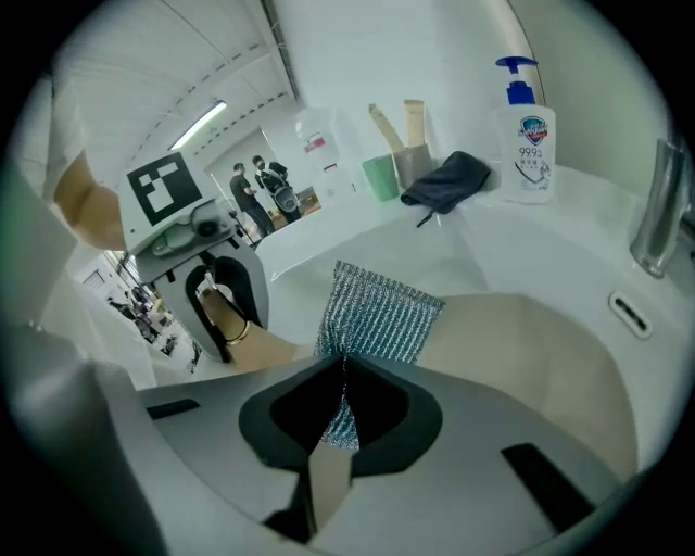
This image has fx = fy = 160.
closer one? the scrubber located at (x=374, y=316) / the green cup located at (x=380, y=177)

The scrubber sits closer.

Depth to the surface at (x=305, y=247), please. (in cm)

31.1 cm, roughly.

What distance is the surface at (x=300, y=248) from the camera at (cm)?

It's about 31.4 cm away.

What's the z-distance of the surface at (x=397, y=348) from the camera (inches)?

Roughly 4.5 in.

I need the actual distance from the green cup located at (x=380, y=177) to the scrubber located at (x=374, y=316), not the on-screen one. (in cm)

I get 31.2 cm.

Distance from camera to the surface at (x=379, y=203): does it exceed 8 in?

yes

